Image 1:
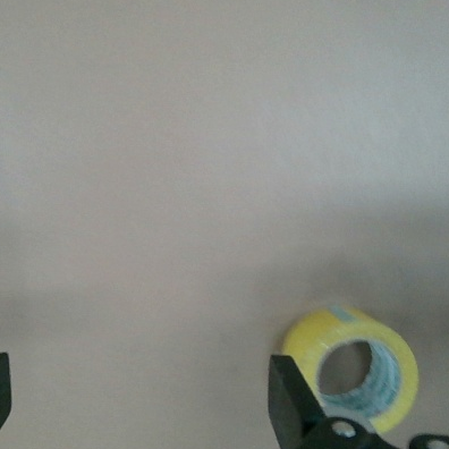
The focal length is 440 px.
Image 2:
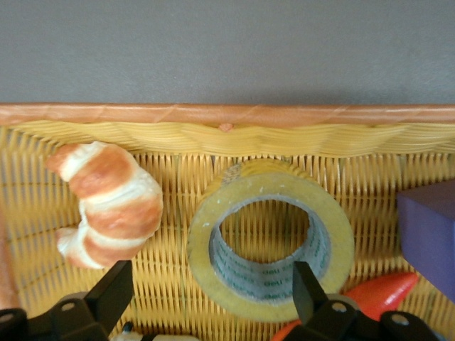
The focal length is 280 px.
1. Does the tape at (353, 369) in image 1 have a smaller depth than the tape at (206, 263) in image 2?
no
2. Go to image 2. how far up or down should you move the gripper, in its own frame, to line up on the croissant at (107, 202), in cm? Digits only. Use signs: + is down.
-4.2
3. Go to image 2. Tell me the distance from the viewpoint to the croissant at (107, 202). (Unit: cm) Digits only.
18.2
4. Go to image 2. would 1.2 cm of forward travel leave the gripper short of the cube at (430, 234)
yes
